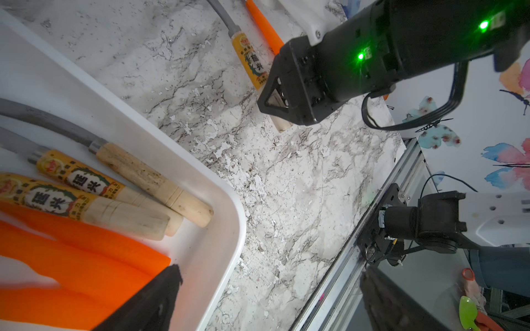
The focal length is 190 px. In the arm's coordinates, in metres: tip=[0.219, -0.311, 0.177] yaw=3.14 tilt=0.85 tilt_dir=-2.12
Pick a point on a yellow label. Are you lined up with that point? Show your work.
Yellow label: at (58, 166)
Spot straight below the gripper: (200, 238)
Offset right in the image ≈ -0.132 m
Offset up in the image ≈ 0.068 m
Image right, in the arm's axes = (cos(yaw), sin(yaw)) = (cos(3.14), sin(3.14)) = (-1.000, 0.002)
Image up, in the arm's axes = (-sin(yaw), cos(yaw)) = (-0.002, -1.000)
Move = offset right · image right + offset up · image up = -0.132 · (-1.000, 0.002) + 0.068 · (-0.002, -1.000) = (0.132, -0.068) m
Goal = tip + move = (0.219, -0.311) + (0.132, -0.068) = (0.351, -0.379) m
Length of the move = √(0.132² + (-0.068)²) = 0.148 m
Lined up (within 0.02 m)? 0.148 ≥ 0.02, so no
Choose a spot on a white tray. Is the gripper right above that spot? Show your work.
White tray: at (91, 111)
Spot straight below the gripper: (200, 238)
Offset right in the image ≈ -0.123 m
Offset up in the image ≈ 0.130 m
Image right, in the arm's axes = (cos(yaw), sin(yaw)) = (cos(3.14), sin(3.14)) = (-1.000, 0.002)
Image up, in the arm's axes = (-sin(yaw), cos(yaw)) = (-0.002, -1.000)
Move = offset right · image right + offset up · image up = -0.123 · (-1.000, 0.002) + 0.130 · (-0.002, -1.000) = (0.123, -0.130) m
Goal = tip + move = (0.219, -0.311) + (0.123, -0.130) = (0.342, -0.441) m
Length of the move = √(0.123² + (-0.130)²) = 0.179 m
Lined up (within 0.02 m)? 0.179 ≥ 0.02, so no
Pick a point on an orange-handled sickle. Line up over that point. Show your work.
Orange-handled sickle: at (258, 15)
Spot straight below the gripper: (200, 238)
Offset right in the image ≈ 0.063 m
Offset up in the image ≈ 0.333 m
Image right, in the arm's axes = (cos(yaw), sin(yaw)) = (cos(3.14), sin(3.14)) = (-1.000, 0.002)
Image up, in the arm's axes = (-sin(yaw), cos(yaw)) = (-0.002, -1.000)
Move = offset right · image right + offset up · image up = 0.063 · (-1.000, 0.002) + 0.333 · (-0.002, -1.000) = (-0.064, -0.333) m
Goal = tip + move = (0.219, -0.311) + (-0.064, -0.333) = (0.155, -0.644) m
Length of the move = √((-0.064)² + (-0.333)²) = 0.339 m
Already lined up (within 0.02 m)? 0.339 ≥ 0.02, so no
